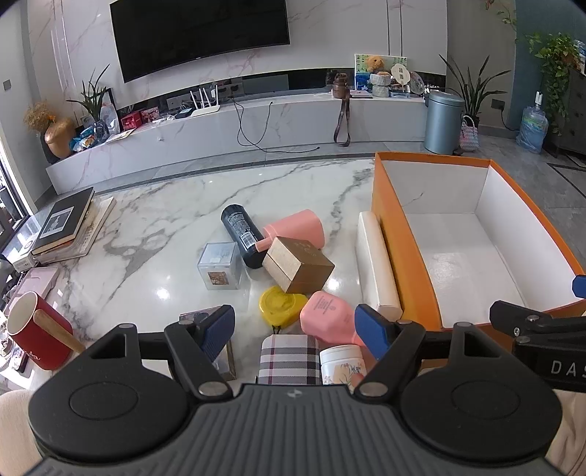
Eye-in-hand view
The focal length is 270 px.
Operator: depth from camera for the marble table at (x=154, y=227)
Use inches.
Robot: 18.9 inches
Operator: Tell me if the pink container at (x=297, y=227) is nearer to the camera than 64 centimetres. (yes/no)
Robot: Yes
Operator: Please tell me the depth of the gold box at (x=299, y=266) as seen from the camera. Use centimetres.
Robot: 28.7 centimetres
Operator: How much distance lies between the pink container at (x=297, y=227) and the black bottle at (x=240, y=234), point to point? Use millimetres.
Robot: 88 millimetres
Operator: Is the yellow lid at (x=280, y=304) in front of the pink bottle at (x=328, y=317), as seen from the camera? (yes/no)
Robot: No
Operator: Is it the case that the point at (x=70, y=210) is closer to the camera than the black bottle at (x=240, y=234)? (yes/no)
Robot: No
